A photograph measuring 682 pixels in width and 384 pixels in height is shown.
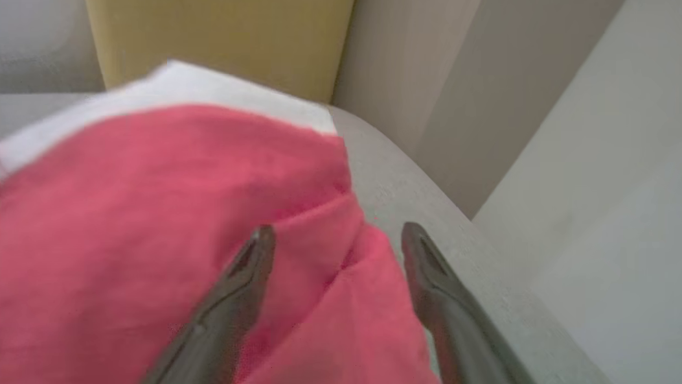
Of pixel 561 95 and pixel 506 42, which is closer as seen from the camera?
pixel 506 42

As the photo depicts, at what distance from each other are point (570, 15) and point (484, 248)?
0.293 meters

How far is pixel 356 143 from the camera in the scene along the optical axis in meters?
0.320

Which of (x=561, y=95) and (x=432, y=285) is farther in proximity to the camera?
(x=561, y=95)

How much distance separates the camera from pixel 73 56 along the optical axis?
1.302 feet

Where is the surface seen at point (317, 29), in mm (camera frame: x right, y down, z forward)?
(-30, -204, 409)

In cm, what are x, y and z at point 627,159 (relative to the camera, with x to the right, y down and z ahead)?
(36.1, -4.1, 40.0)

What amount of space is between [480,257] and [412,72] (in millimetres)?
243

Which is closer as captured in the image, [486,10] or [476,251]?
[476,251]

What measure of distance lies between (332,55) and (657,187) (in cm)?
43.8

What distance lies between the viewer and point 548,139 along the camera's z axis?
18.42 inches

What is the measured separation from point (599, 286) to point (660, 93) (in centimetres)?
25.5

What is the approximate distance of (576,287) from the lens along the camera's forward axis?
0.461 metres

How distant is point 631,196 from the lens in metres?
0.400

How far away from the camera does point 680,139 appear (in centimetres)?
35.6

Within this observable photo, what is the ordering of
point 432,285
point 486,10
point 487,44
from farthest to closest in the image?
point 487,44 → point 486,10 → point 432,285

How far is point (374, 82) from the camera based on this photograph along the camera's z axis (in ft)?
1.451

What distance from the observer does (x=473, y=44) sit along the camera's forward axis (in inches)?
12.72

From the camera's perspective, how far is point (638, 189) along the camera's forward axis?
394 mm

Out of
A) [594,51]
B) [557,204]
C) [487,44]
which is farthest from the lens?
[557,204]

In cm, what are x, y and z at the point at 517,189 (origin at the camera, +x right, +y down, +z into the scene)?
(28.2, -0.4, 51.3)

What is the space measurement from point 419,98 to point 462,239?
0.647ft

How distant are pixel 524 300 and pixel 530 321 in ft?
0.053
